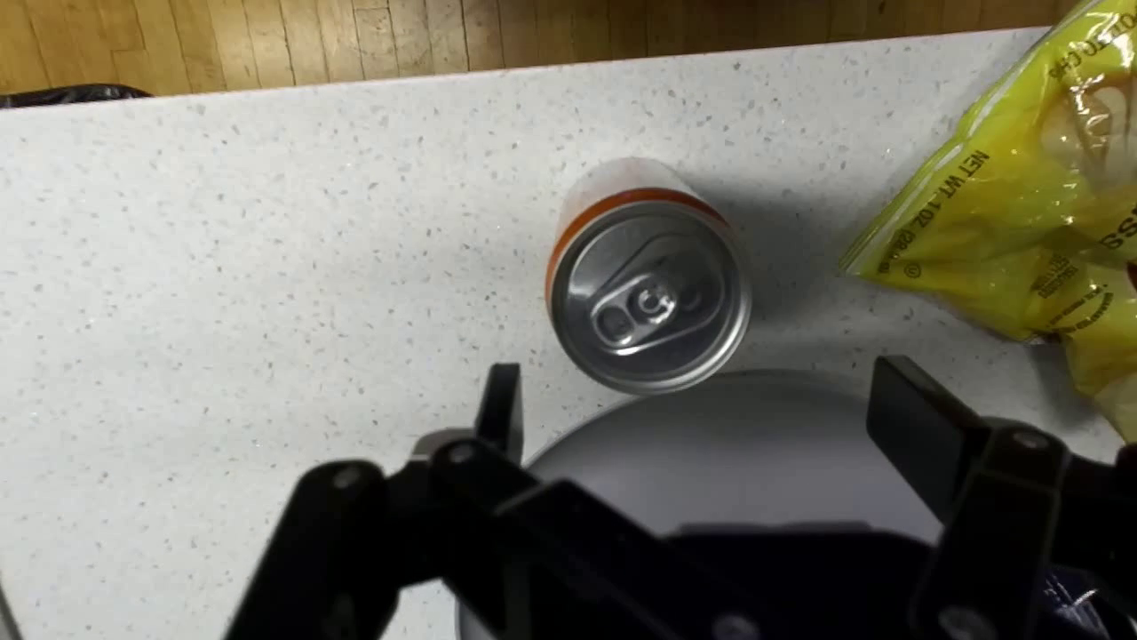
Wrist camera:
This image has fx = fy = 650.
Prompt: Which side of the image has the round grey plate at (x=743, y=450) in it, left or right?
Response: right

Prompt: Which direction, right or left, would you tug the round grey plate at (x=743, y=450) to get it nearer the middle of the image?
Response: left

